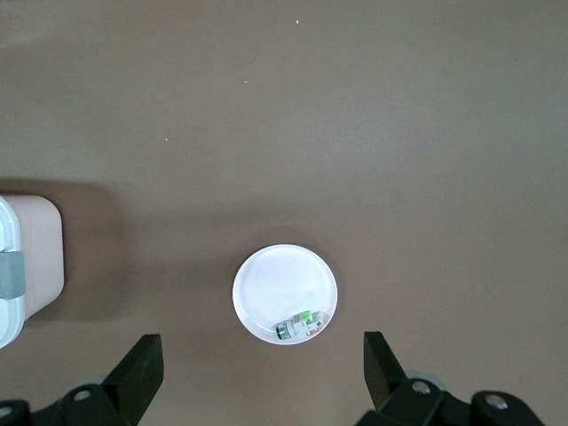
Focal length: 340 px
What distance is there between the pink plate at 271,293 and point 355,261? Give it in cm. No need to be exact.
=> About 16 centimeters, straight-line.
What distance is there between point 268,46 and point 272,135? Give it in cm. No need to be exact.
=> About 15 centimeters, straight-line.
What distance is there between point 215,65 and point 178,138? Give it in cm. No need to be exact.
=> About 14 centimeters, straight-line.
